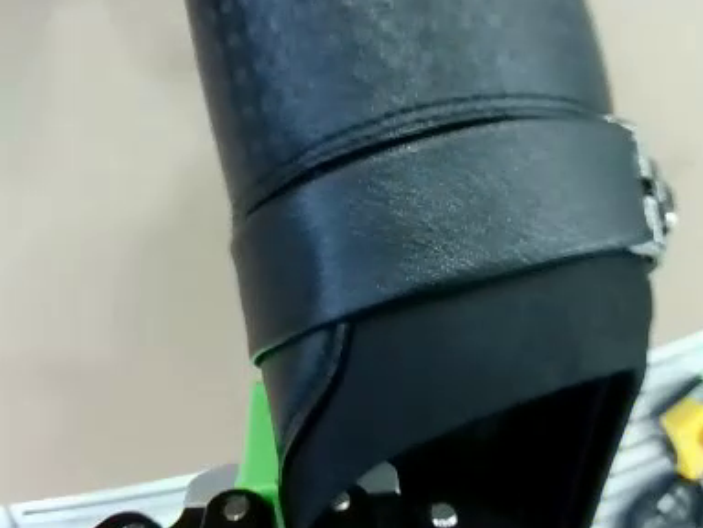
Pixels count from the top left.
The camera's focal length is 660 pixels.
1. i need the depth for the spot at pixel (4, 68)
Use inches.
Around 13.9 in.
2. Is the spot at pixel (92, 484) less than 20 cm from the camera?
no
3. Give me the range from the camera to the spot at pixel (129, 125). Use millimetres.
Maybe 378 mm.
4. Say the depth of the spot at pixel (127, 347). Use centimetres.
Looks like 41.0 cm.
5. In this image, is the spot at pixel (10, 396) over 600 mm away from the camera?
no
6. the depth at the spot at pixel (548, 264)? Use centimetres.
I'd estimate 9.0 cm.
